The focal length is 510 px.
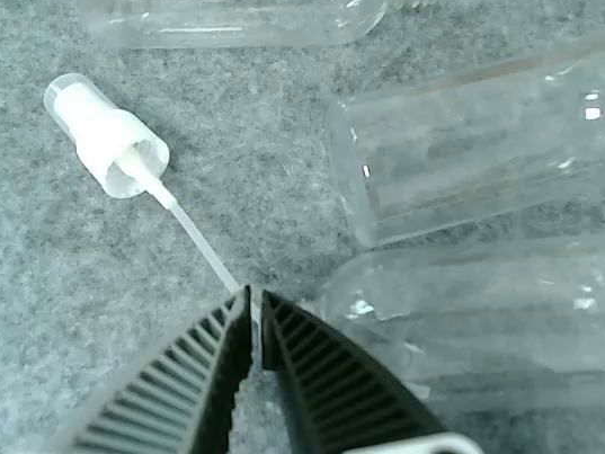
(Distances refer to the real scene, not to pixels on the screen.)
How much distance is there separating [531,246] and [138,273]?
118 millimetres

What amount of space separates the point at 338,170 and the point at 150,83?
72 mm

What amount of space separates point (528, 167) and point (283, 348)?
0.094 metres

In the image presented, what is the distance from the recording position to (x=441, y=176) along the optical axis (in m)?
0.150

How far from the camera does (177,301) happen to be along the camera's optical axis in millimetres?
152

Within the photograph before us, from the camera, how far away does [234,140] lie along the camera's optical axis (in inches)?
6.53

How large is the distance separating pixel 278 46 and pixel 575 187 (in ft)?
0.340

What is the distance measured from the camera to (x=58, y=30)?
0.186 metres

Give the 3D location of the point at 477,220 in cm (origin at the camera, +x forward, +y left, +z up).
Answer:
(15.3, -5.3, 0.2)

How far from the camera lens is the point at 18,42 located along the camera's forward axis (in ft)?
0.600

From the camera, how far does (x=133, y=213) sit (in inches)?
6.36

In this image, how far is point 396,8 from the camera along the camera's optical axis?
0.167 m

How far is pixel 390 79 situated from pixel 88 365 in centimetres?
12.8

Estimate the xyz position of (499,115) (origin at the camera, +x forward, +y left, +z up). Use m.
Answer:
(0.154, -0.059, 0.034)

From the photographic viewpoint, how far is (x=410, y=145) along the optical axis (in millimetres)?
155

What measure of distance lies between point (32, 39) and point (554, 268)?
0.622 ft

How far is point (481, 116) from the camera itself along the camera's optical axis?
0.507 ft

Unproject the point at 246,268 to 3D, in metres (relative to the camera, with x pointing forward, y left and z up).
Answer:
(0.154, 0.017, -0.013)
